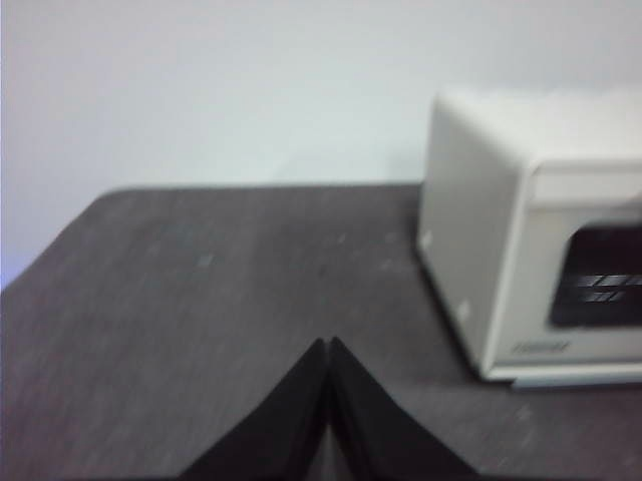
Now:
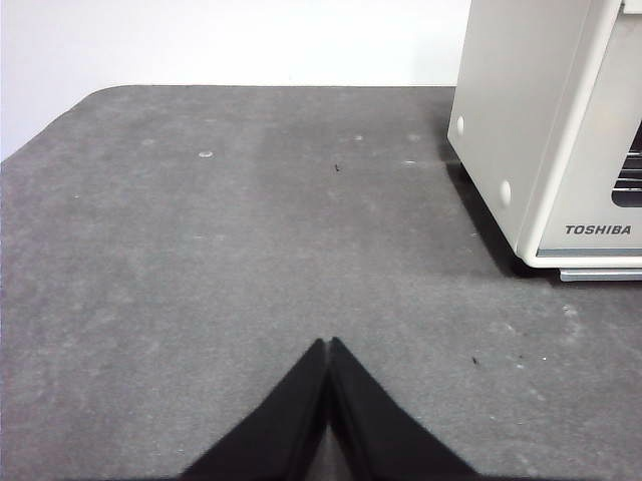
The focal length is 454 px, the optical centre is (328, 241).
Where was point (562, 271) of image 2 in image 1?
[514, 381]
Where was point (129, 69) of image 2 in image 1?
[134, 173]
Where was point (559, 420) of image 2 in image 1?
out of view
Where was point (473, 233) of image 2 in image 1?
[442, 338]
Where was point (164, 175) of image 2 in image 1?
[168, 284]
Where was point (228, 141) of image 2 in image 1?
[225, 246]
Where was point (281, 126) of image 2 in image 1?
[272, 228]
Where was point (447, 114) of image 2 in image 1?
[418, 217]
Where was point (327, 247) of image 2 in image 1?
hidden
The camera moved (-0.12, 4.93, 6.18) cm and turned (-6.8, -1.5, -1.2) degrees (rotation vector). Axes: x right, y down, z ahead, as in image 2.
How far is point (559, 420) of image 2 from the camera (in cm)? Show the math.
In image 1: out of view, so can't triangulate
Depth: about 23.5 cm
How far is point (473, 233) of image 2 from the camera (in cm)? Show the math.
In image 1: (442, 338)
Lens distortion: small
With the camera's turn undone = (442, 338) rotated by (6.8, 1.5, 1.2) degrees = (451, 286)
Parallax in y = 286 - 233 = 53 px
Pixels from centre = 286 - 241 = 45 px
Depth = (focal length * move down - pixels from centre * move ahead) / parallax = (454 * 4.93 - 45 * 6.18) / 53 = (2238.22 - 278.1) / 53 = 1960.12 / 53 = 37.0 cm
